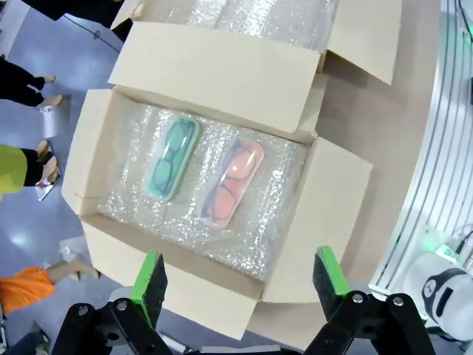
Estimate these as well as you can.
(1) Is the pink case at column 233, row 180 narrower than 2.8 centimeters or not? Reply YES or NO.
Solution: NO
(2) Using the wrist camera's axes, express the position of the mint-green case at column 172, row 157 relative to the pink case at column 233, row 180 as left/right, up/down and forward/back distances. Report lengths in centimeters.
Solution: 11.3 centimeters to the left, then 4.4 centimeters up, then 1.5 centimeters forward
